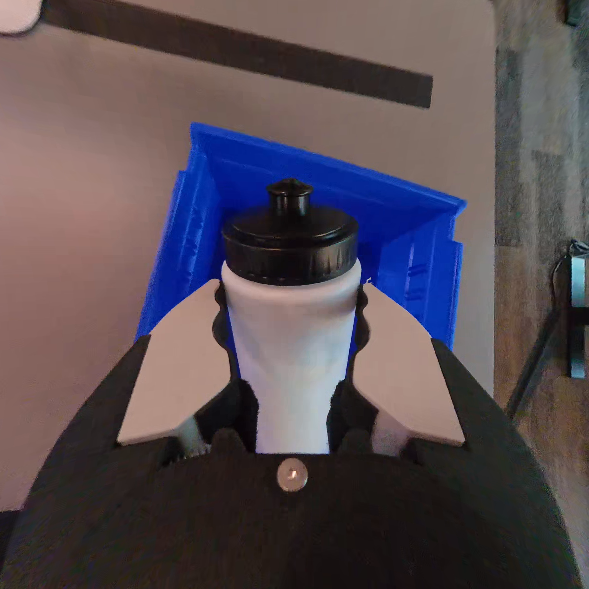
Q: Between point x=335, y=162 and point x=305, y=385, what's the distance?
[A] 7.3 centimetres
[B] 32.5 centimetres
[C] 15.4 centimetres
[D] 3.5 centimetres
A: C
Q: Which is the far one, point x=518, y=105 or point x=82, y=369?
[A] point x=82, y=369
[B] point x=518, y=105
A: B
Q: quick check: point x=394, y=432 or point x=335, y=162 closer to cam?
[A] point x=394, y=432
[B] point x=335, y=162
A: A
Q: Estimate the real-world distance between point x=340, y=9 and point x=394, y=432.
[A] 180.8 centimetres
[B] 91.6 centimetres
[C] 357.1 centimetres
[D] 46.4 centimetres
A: D
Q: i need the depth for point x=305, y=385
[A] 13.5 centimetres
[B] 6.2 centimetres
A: A
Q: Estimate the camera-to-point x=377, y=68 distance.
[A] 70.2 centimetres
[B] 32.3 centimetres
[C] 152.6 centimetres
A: B
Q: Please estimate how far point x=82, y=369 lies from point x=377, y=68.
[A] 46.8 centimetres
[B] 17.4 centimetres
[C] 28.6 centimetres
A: A
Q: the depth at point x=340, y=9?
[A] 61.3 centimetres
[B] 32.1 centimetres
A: B
